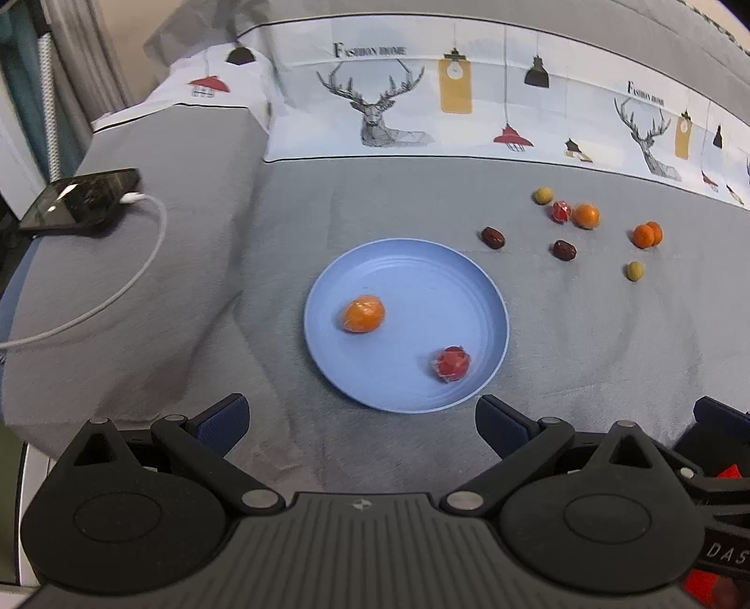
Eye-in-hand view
Check whether the blue plate measures more than 3.1 in from side to side.
Yes.
Does the orange fruit at (365, 311) stretch wider than 2 in?
No.
